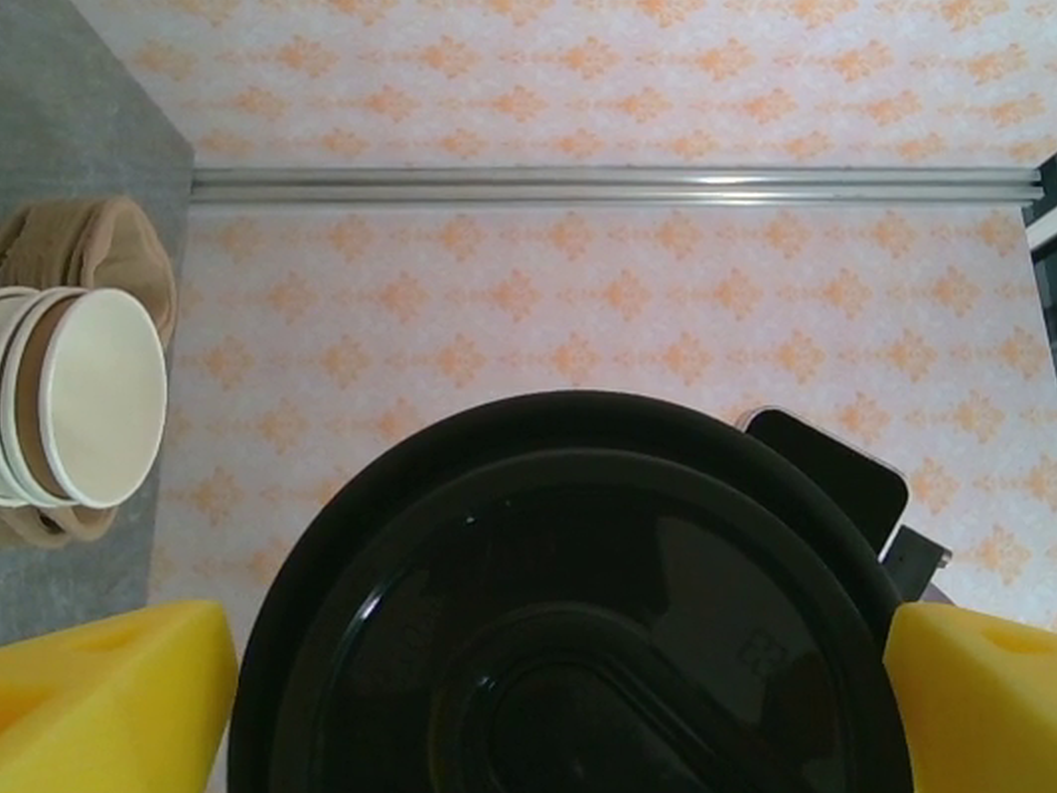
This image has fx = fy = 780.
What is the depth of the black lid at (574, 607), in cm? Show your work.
Actual size ≈ 7.7 cm
Edge pixels: (262, 608), (892, 606)
Size in the image = √((892 − 262)² + (608 − 606)²) = 630 px
Distance = focal length × actual size / size in the image = 780 × 7.7 / 630 = 9.5 cm
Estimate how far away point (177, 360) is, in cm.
83.1
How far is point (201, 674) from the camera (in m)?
0.09
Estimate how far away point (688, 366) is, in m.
0.84
